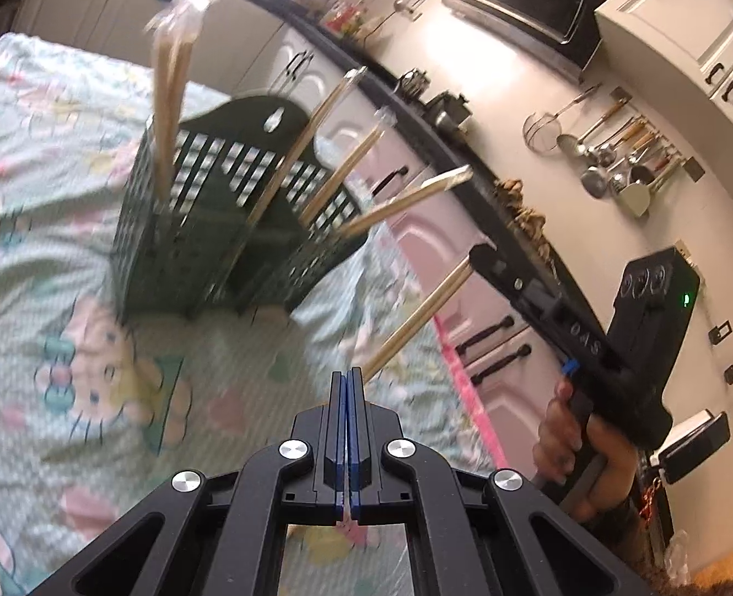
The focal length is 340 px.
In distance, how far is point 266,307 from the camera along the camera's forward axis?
1.012 ft

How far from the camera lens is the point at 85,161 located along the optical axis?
0.23 meters

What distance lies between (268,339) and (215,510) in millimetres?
235

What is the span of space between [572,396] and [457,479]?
170mm

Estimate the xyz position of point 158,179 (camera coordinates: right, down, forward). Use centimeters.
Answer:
(-10.1, -5.9, 13.8)

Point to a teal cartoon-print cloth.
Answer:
[11, 283]

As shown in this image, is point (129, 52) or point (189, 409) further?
point (129, 52)

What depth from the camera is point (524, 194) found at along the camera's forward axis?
42.22 inches

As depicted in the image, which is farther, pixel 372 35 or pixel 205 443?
pixel 372 35

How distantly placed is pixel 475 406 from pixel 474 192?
37.4 cm

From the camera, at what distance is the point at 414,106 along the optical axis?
1.18m

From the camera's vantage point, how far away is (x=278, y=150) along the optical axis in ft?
0.78

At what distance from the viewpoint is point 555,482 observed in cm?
18.1

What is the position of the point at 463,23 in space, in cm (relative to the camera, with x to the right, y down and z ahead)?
(51.0, -134.3, 121.5)

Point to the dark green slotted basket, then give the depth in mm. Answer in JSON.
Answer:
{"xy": [209, 227], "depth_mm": 175}

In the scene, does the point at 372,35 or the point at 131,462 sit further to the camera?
the point at 372,35

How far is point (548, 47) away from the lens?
0.88 meters

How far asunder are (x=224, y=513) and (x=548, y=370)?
0.56 metres

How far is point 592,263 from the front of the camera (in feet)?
3.01
